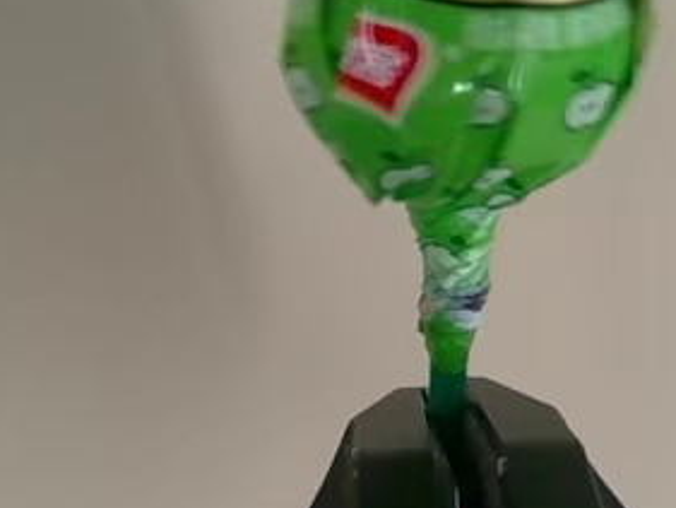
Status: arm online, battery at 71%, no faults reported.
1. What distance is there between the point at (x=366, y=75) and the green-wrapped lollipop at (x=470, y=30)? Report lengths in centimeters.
0.9 cm.
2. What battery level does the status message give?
The battery is at 71%.
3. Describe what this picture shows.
A dark gripper holds a lollipop in a shiny green wrapper by its stick, against a plain, pale background.
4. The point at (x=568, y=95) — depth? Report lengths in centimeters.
8.0 cm.
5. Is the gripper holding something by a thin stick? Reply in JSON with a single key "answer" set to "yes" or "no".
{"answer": "yes"}
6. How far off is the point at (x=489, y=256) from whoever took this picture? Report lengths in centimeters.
8.9 cm.
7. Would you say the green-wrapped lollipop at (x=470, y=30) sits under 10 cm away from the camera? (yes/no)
Yes.
